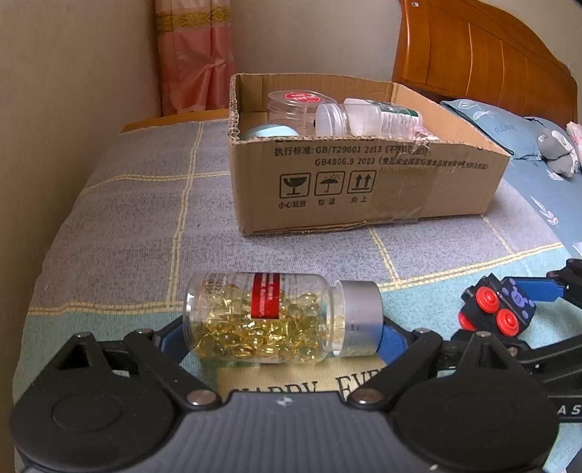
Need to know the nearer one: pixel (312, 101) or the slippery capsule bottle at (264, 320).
the slippery capsule bottle at (264, 320)

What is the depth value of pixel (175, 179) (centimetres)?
about 25.8 centimetres

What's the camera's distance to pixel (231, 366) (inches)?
about 5.4 inches

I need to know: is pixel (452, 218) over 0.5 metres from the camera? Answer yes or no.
no

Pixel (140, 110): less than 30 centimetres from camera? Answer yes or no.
no

